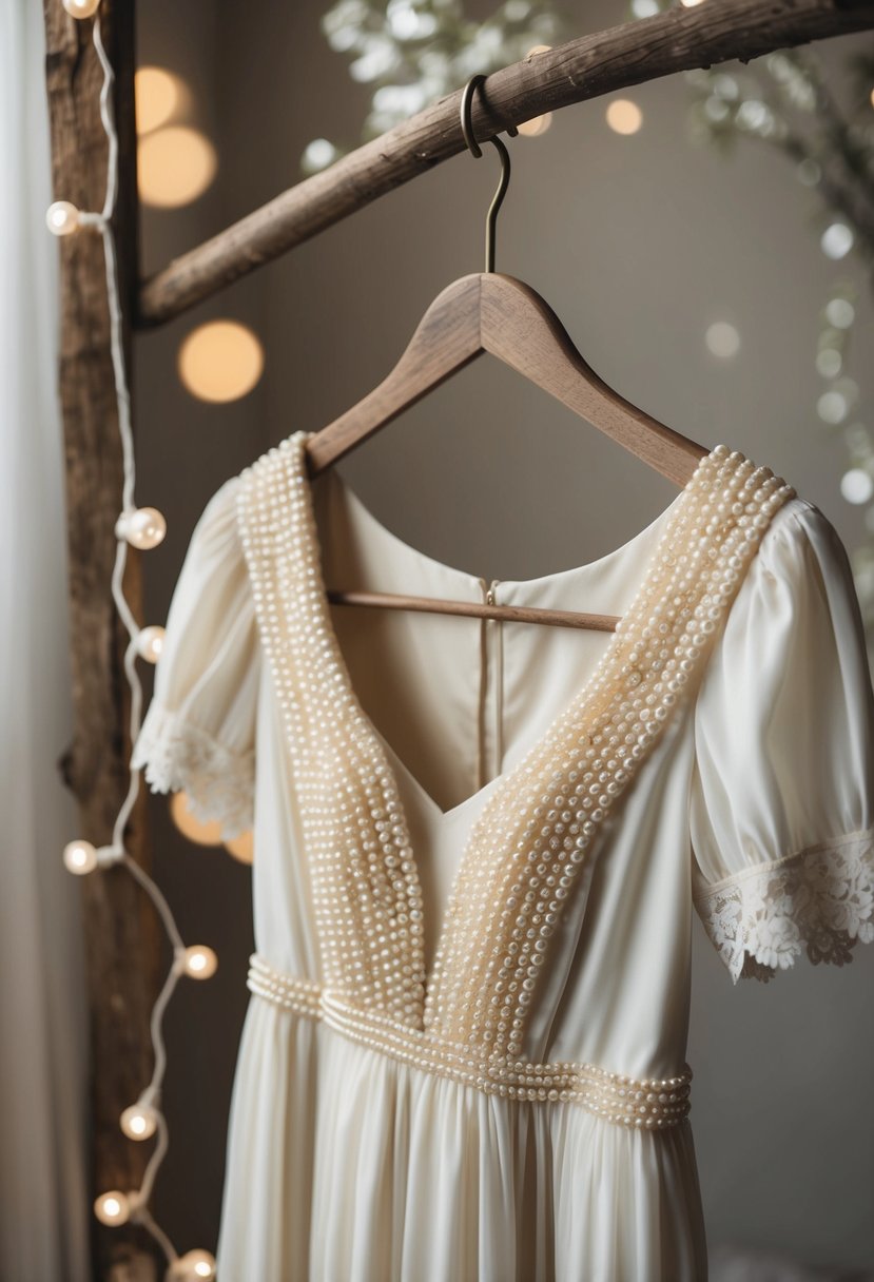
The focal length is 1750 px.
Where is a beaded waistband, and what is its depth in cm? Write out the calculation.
Location: (473, 1068)
Endpoints: (246, 984), (681, 1118)
Size in the image = √((681 − 246)² + (1118 − 984)²) = 455 px
True size ≈ 27.0 cm
Depth = focal length × true size ÷ size in the image = 1750 × 27.0 ÷ 455 = 103.8 cm
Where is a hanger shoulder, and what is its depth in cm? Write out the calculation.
Location: (575, 377)
Endpoints: (480, 277), (690, 477)
Size in the image = √((690 − 480)² + (477 − 277)²) = 290 px
True size ≈ 16.6 cm
Depth = focal length × true size ÷ size in the image = 1750 × 16.6 ÷ 290 = 100.2 cm
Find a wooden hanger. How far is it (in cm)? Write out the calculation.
Location: (525, 353)
Endpoints: (468, 83), (525, 622)
Size in the image = √((525 − 468)² + (622 − 83)²) = 542 px
True size ≈ 31.6 cm
Depth = focal length × true size ÷ size in the image = 1750 × 31.6 ÷ 542 = 102.0 cm
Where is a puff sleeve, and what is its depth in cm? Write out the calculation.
Location: (208, 677)
Endpoints: (200, 818), (231, 477)
Size in the image = √((231 − 200)² + (818 − 477)²) = 342 px
True size ≈ 22.4 cm
Depth = focal length × true size ÷ size in the image = 1750 × 22.4 ÷ 342 = 114.6 cm
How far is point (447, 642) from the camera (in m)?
1.108
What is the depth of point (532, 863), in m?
1.015
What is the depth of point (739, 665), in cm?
97.0
